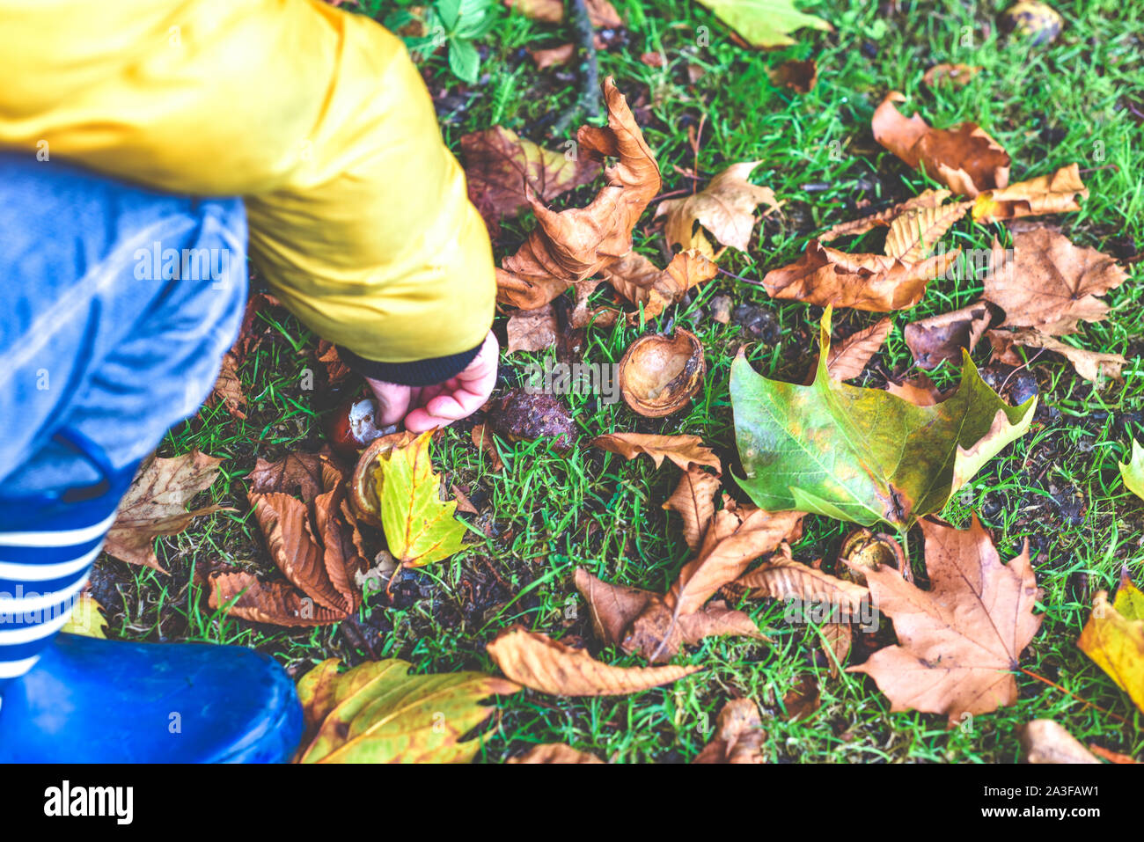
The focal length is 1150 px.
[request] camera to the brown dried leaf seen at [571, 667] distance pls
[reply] About 23.7 in.
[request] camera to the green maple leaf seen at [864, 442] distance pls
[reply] About 25.4 in.
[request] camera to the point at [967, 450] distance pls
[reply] About 25.0 in.
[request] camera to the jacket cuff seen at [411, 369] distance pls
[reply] About 23.6 in.
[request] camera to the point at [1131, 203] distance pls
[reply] About 29.9 in.
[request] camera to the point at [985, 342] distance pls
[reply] About 28.4 in.
